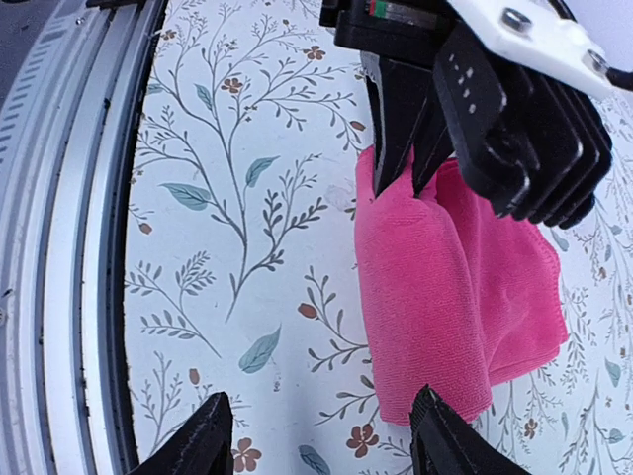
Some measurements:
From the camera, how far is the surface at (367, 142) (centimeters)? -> I'd say 22.5 centimeters.
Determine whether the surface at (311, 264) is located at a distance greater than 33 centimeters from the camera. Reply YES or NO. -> NO.
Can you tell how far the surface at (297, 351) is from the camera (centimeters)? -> Around 17.0 centimeters.
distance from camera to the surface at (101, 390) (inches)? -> The depth is 5.6 inches.
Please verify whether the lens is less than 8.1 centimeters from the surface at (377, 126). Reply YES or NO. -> NO.
